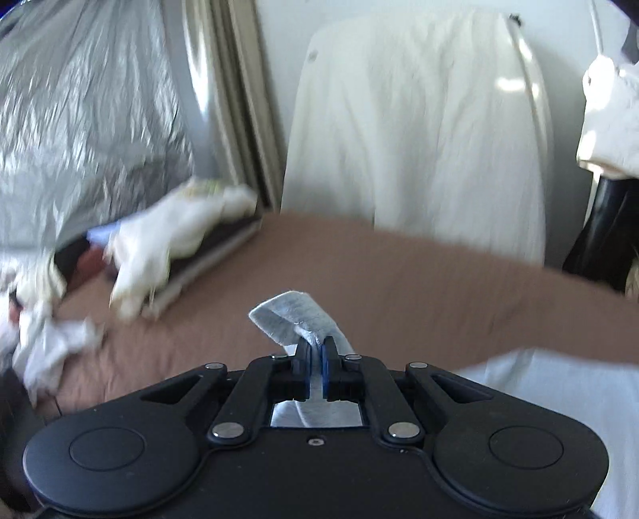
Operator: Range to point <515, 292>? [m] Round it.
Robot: ~0.36 m
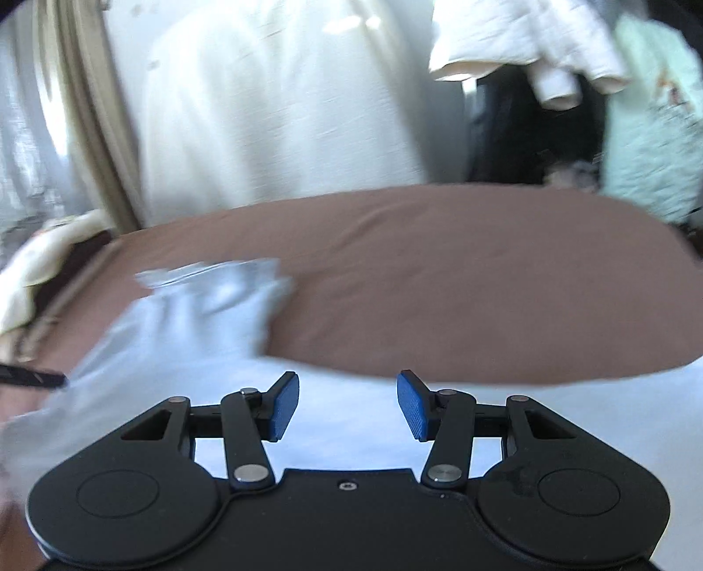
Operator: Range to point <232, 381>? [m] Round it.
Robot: ~0.25 m
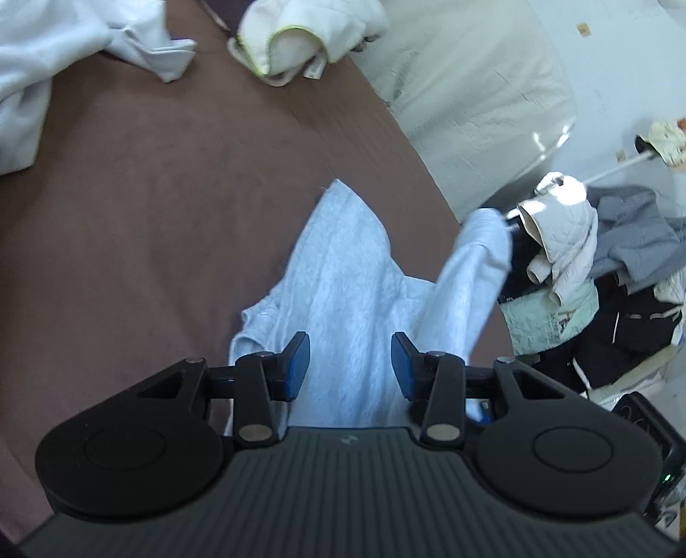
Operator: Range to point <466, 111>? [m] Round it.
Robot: ~0.85 m
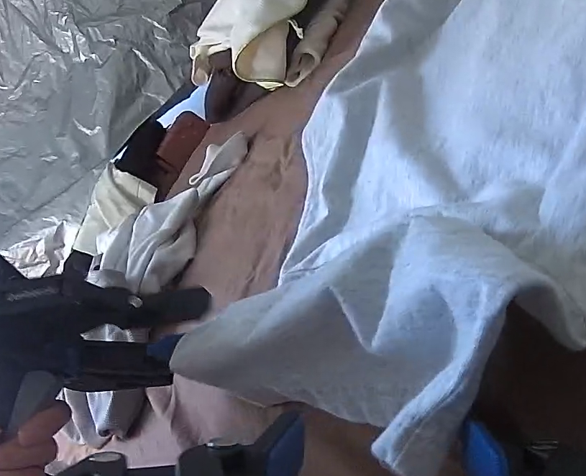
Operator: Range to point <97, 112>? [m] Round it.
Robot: ~1.13 m
